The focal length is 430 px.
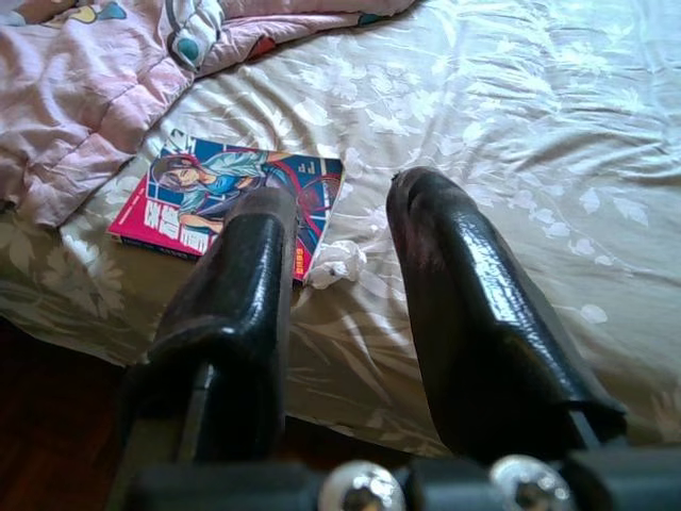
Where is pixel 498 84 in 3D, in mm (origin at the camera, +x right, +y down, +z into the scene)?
(234, -244, 617)

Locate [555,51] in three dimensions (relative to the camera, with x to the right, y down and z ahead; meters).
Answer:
(0.346, -0.319, 0.671)

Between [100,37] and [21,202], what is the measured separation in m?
0.24

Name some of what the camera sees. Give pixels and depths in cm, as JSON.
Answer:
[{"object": "small white scrap", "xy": [335, 264], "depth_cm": 40.8}]

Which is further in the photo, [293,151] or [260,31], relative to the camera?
[260,31]

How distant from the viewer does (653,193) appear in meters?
0.50

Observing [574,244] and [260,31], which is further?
[260,31]

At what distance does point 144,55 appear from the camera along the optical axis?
0.55 metres

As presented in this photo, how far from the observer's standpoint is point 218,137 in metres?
0.54

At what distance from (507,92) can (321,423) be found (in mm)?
525

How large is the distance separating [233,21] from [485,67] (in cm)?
38.8

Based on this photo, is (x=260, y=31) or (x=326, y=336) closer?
(x=326, y=336)

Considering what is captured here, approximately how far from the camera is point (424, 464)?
0.06m

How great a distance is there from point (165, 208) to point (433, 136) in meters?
0.34

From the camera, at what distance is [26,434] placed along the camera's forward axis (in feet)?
2.59

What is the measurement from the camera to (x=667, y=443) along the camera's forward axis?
1.270ft

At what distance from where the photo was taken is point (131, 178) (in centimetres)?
49.5

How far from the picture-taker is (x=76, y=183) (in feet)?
1.51
